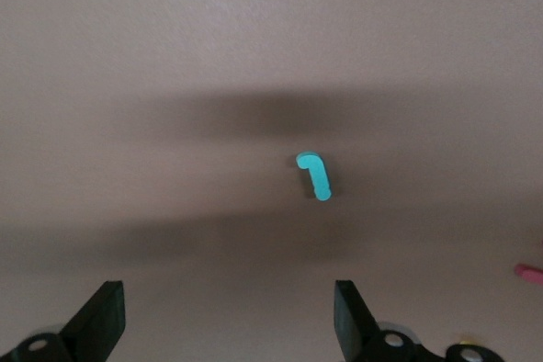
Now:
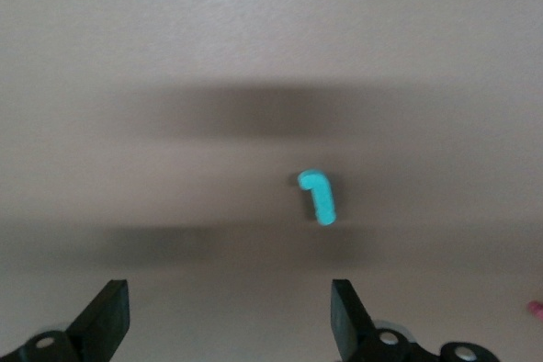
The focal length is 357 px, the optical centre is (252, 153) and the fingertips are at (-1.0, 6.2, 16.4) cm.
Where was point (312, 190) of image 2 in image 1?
[310, 169]
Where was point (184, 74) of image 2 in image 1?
[189, 72]
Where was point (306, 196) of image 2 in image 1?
[304, 174]
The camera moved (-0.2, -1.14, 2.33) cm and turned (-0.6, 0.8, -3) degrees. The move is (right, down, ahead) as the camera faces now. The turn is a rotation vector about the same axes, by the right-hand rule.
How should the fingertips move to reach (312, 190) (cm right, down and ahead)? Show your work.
Match in image 1: (310, 169)
Lens distortion: small
With the camera's turn undone = (310, 169) rotated by (0.6, -0.8, 3) degrees = (304, 168)
Shift in y = 168 − 190 = -22 px
Pixels from centre = 168 − 153 = 15 px
Depth = (focal length × move down − pixels from centre × move ahead) / shift = (357 × (-1.14) − 15 × 2.33) / (-22) = (-406.98 − 34.95) / (-22) = -441.93 / (-22) = 20.1 cm
Right of the camera = (x − centre x) × depth / focal length = (312 − 252) × 20.1 / 357 = 3.4 cm
Down from the camera = (y − centre y) × depth / focal length = (190 − 153) × 20.1 / 357 = 2.1 cm
From the fingertips = (right, down, depth) − fingertips = (3.4, 2.1, 20.1) − (-1.0, 6.2, 16.4) = (4.4, -4.1, 3.7) cm
Between the fingers? no
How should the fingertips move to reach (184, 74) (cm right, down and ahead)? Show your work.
Match in image 1: (189, 72)
Lens distortion: small
With the camera's turn undone = (189, 72) rotated by (0.6, -0.8, 3) degrees = (188, 65)
Shift in y = 65 − 74 = -9 px, too small to triangulate
Depth ≈ 19.1 cm
Right of the camera = (x − centre x) × depth / focal length = (184 − 252) × 19.1 / 357 = -3.6 cm
Down from the camera = (y − centre y) × depth / focal length = (74 − 153) × 19.1 / 357 = -4.2 cm
From the fingertips = (right, down, depth) − fingertips = (-3.6, -4.2, 19.1) − (-1.0, 6.2, 16.4) = (-2.6, -10.4, 2.7) cm
Between the fingers? no
